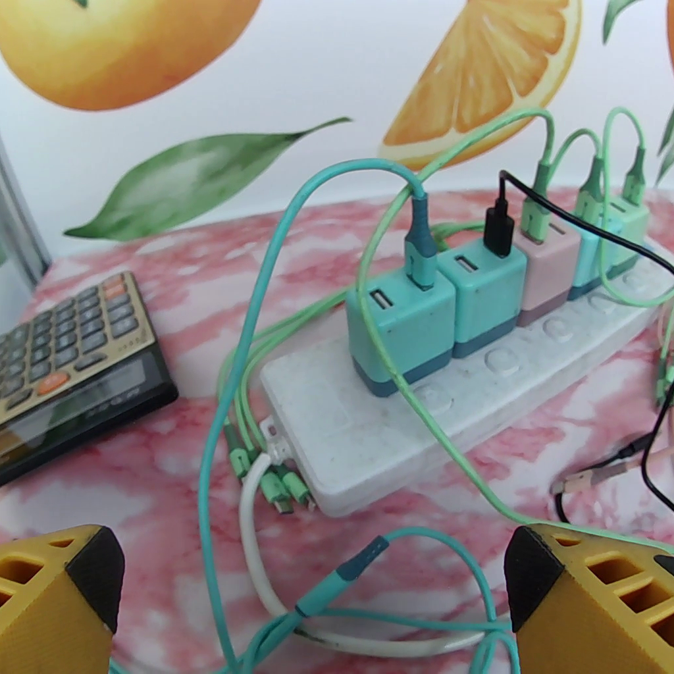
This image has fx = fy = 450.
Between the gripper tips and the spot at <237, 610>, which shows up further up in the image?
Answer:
the gripper tips
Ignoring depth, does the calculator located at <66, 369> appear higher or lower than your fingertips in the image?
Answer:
higher
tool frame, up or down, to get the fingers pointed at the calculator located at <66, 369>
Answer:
down
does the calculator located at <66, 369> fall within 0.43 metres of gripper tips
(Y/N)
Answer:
Y
